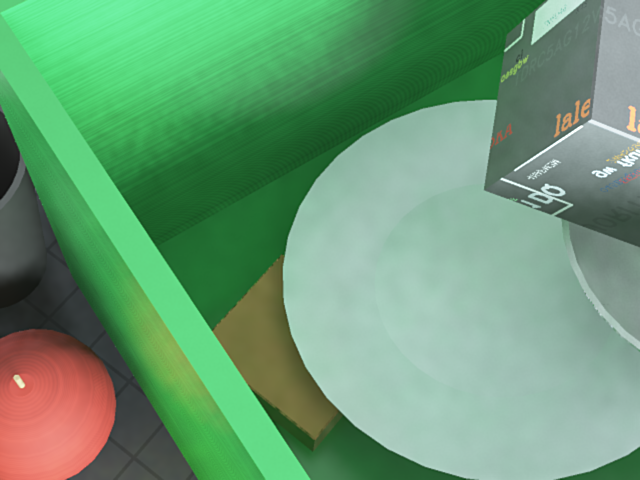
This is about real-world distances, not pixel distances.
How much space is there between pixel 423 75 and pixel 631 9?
0.214m

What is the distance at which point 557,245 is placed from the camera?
52.0 cm

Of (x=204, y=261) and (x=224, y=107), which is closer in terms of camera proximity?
(x=224, y=107)

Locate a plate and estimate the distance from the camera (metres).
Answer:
[453,310], 0.505 metres

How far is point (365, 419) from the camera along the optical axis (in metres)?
0.466

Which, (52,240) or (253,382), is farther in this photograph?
(52,240)

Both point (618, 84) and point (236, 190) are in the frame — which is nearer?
point (618, 84)

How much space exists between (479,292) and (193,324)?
0.242 meters

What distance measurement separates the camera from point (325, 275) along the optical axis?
508 millimetres

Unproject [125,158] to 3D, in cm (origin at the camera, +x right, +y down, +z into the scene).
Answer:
(-8.5, -3.6, 45.6)

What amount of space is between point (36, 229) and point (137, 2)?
0.158 meters

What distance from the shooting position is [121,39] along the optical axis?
15.23 inches

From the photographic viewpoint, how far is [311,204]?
52.4 centimetres

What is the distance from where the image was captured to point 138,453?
499 mm

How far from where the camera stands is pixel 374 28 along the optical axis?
19.44 inches

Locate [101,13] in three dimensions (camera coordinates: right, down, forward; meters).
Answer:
(-0.077, -0.080, 0.368)

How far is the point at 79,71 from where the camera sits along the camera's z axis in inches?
15.25

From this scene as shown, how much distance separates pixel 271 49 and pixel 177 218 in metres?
0.117
